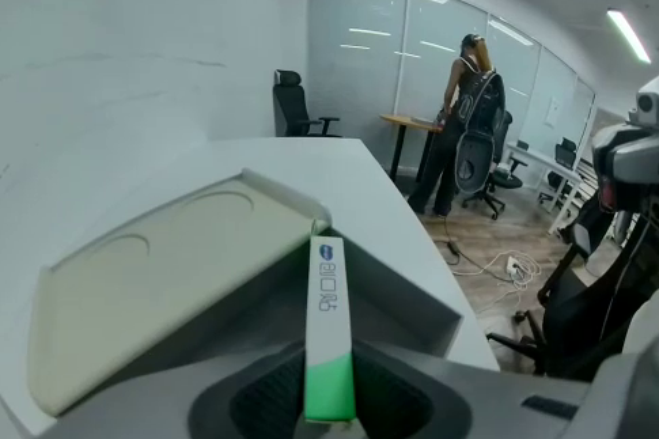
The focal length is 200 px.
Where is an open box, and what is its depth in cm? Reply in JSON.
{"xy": [162, 291], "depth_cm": 9.9}
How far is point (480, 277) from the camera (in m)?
1.146
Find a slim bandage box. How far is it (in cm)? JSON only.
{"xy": [328, 305], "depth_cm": 11.1}
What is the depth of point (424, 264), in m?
0.226
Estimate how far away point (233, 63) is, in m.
0.693
